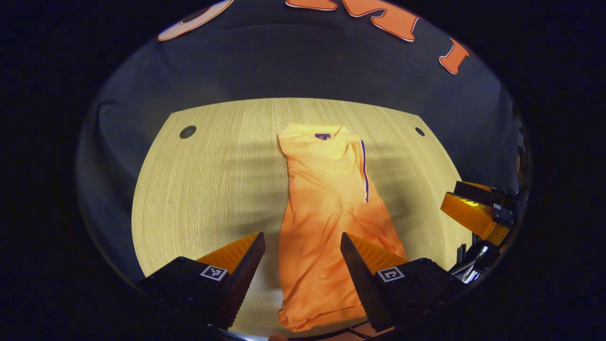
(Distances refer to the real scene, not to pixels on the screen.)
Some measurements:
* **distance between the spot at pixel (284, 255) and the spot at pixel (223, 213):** 5 inches
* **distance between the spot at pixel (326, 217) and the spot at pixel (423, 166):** 14 inches
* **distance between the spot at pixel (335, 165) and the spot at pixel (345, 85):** 13 inches
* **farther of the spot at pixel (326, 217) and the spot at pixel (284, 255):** the spot at pixel (326, 217)
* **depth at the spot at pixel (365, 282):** 3 inches
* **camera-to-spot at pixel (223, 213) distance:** 9 inches
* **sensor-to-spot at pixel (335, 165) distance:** 12 inches
